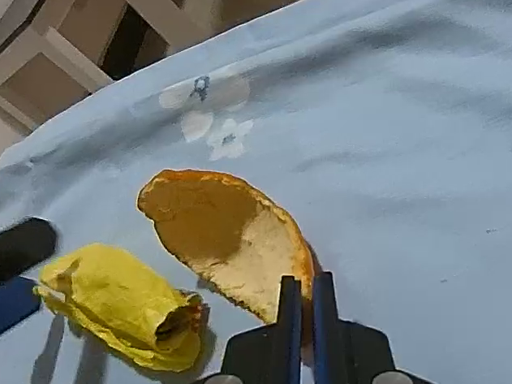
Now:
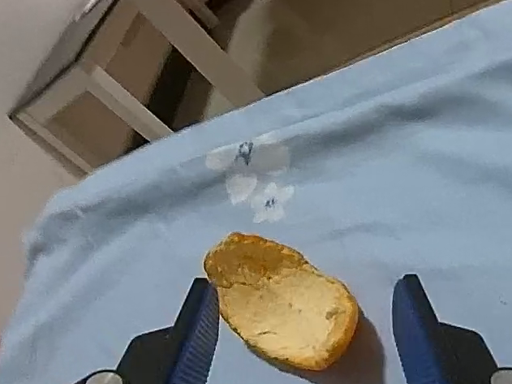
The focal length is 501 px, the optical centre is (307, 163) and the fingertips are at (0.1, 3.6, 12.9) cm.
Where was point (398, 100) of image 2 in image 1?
[368, 24]
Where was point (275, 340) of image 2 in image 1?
[228, 273]
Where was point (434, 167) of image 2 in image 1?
[408, 93]
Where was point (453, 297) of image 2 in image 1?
[435, 230]
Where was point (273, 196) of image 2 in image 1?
[231, 131]
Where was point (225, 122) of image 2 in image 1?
[181, 59]
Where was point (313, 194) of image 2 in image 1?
[275, 127]
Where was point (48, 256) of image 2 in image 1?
out of view
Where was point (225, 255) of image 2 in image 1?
[163, 191]
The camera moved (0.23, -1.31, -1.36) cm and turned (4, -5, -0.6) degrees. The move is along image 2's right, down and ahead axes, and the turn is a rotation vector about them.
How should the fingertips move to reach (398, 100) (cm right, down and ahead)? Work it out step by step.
In image 1: (368, 24)
Lens distortion: small
Without the rotation = (368, 24) rotated by (-4, 5, 0.6) degrees = (413, 60)
Parallax in y = 60 - 100 = -40 px
Pixels from centre = 60 - 163 = -103 px
Depth = (focal length * move down - pixels from centre * move ahead) / parallax = (501 * (-1.31) - (-103) * (-1.36)) / (-40) = (-656.31 - 140.08) / (-40) = -796.39 / (-40) = 19.9 cm
Right of the camera = (x - centre x) * depth / focal length = (398 - 307) * 19.9 / 501 = 3.6 cm
Down from the camera = (y - centre y) * depth / focal length = (100 - 163) * 19.9 / 501 = -2.5 cm
From the fingertips = (right, down, depth) - fingertips = (3.6, -2.5, 19.9) - (0.1, 3.6, 12.9) = (3.5, -6.1, 7.0) cm
Would the fingertips close on that exact spot? no
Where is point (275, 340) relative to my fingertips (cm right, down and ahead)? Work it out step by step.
In image 1: (228, 273)
Lens distortion: too large to triangulate
Estimated depth: about 15.6 cm
Right of the camera: about -1.1 cm
Down from the camera: about 5.8 cm
From the fingertips = (right, down, depth) - fingertips = (-1.1, 5.8, 15.6) - (0.1, 3.6, 12.9) = (-1.2, 2.2, 2.7) cm
Would the fingertips close on that exact spot? no
